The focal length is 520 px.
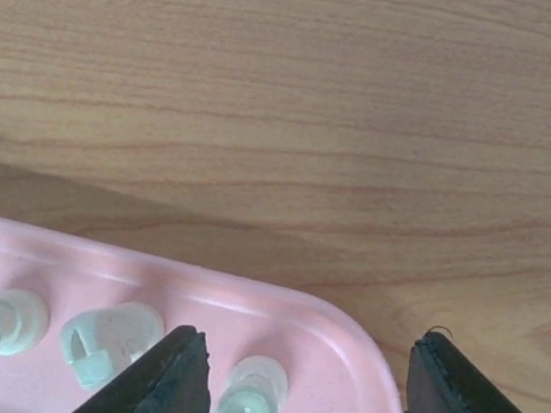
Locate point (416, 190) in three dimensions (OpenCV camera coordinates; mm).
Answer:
(42, -5, 152)

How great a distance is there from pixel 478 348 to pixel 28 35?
165 mm

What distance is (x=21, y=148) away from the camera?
159 mm

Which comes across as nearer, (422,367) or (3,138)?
(422,367)

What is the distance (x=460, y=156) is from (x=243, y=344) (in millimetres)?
83

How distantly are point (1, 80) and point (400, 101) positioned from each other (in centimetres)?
12.2

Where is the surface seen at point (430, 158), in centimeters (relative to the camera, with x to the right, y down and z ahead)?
(4.7, -1.4, 15.3)

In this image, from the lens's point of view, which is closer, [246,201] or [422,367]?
[422,367]

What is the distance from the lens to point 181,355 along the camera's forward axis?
8.0cm

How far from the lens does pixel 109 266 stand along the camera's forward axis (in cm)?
14.5

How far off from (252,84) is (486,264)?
3.45 inches

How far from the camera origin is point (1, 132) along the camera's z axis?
0.525 feet

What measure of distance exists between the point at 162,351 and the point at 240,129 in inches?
3.45

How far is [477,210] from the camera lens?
0.493 ft

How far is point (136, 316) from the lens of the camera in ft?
0.438

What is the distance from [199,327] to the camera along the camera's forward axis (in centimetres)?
14.6

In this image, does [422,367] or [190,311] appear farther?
[190,311]

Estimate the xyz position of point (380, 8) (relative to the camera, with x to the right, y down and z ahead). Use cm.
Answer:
(3.3, -6.3, 15.9)

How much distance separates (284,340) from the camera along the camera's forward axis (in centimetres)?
14.5

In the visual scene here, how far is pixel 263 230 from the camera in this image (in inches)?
6.01

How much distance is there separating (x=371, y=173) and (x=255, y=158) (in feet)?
0.114
